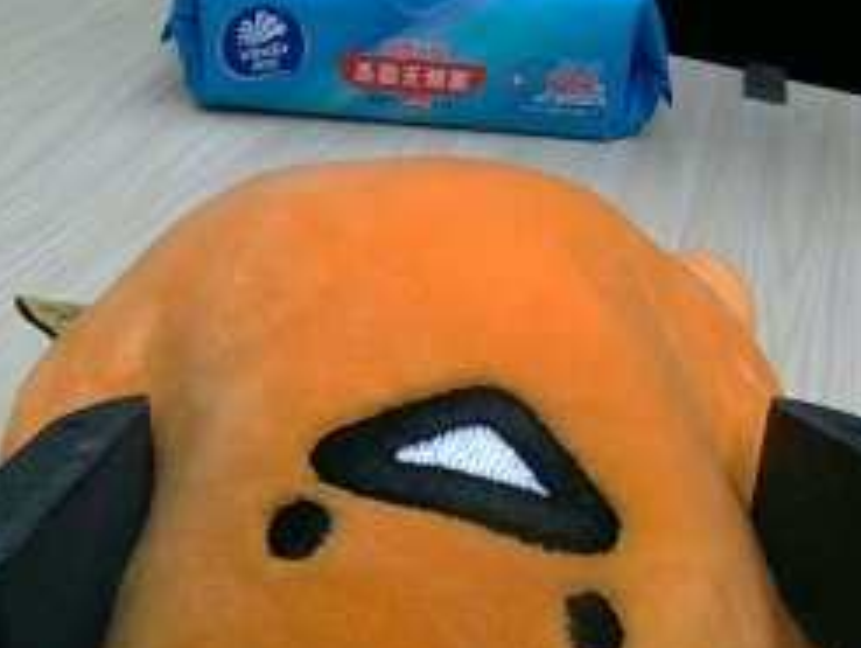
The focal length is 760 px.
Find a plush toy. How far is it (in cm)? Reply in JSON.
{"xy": [453, 614], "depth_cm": 7.3}
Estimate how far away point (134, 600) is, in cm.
7.8
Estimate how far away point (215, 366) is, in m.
0.087
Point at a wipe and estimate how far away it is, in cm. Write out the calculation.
Position in the image: (474, 47)
Edge pixels: (180, 54), (666, 54)
Span in pixels = 666 - 180 = 486 px
Physical span: about 20.1 cm
Depth = focal length * physical span / span in pixels = 760 * 20.1 / 486 = 31.4 cm
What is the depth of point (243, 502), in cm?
7.9
